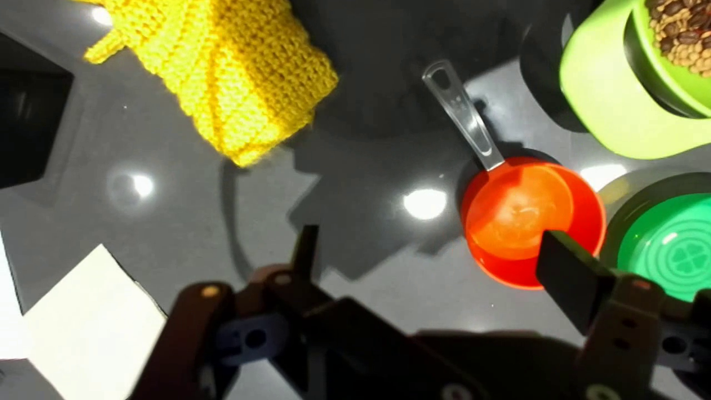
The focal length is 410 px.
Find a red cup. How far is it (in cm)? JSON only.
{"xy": [519, 214], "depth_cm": 31.1}
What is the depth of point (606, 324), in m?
0.091
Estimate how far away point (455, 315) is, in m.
0.350
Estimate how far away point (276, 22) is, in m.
0.283
